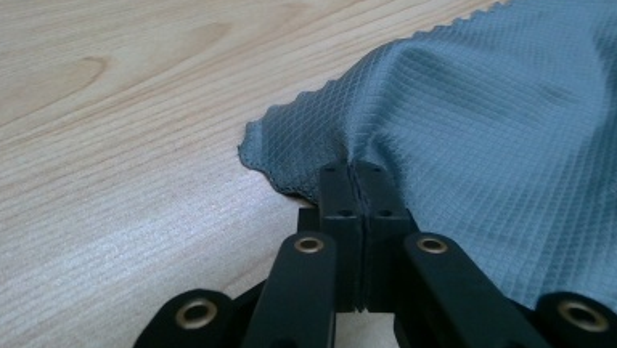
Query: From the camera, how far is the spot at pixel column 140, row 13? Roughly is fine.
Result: approx. 15 centimeters
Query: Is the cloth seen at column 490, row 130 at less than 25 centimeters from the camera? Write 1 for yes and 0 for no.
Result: 1
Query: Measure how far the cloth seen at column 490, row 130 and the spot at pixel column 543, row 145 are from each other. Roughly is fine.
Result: approx. 2 centimeters
